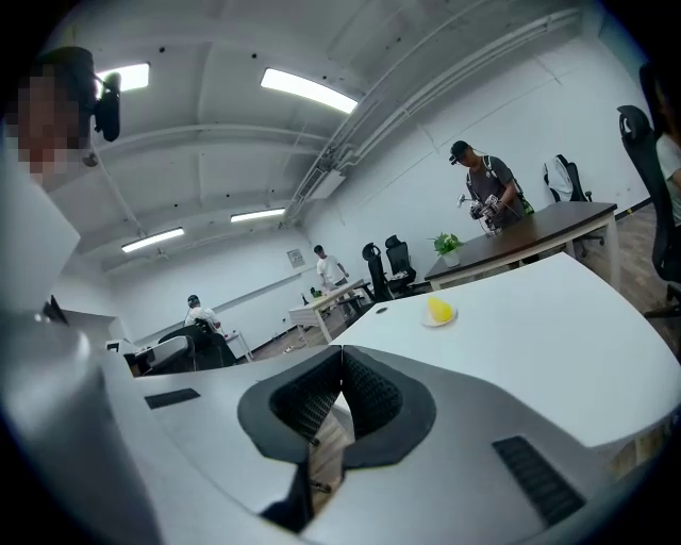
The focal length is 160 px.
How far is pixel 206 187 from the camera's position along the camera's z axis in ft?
8.12

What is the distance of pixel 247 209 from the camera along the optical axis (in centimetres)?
351.4

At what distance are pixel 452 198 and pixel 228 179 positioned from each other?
422.8cm

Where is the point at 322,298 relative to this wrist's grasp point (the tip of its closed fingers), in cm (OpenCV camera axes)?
(-28.0, 40.8, 230.1)

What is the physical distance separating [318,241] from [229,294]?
3.18m

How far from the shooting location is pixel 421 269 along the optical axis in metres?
3.15

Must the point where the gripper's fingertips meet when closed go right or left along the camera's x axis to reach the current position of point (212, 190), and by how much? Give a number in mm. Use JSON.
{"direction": "left", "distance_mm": 2684}

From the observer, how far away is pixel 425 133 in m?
2.12

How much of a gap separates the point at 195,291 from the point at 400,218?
5.31 meters

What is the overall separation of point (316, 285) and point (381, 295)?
4.02 metres

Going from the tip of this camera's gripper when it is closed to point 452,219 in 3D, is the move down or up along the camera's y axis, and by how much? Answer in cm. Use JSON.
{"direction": "up", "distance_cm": 88.9}

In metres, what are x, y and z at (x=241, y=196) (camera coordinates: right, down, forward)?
(-2.420, -1.726, 3.315)

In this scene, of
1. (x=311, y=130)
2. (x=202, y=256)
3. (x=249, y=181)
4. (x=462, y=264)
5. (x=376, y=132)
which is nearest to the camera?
(x=462, y=264)

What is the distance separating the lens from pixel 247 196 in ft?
11.21

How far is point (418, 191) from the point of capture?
2645mm

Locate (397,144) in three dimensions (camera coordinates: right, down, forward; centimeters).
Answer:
(105.7, -236.0, 253.2)

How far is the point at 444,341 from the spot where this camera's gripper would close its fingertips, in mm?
406

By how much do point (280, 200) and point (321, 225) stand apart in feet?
4.88

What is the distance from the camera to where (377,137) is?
2351 millimetres

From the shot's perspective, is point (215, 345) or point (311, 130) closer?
point (215, 345)

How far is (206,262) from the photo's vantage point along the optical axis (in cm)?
367.5

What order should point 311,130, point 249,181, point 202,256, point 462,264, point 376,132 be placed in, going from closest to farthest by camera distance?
point 462,264 → point 376,132 → point 311,130 → point 249,181 → point 202,256

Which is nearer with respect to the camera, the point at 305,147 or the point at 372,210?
the point at 305,147

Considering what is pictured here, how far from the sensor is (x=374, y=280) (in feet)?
5.26

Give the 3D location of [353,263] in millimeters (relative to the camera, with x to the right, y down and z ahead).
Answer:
(337, -135, 4508)

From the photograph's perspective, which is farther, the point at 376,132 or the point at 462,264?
the point at 376,132

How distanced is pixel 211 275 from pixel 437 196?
18.266 ft
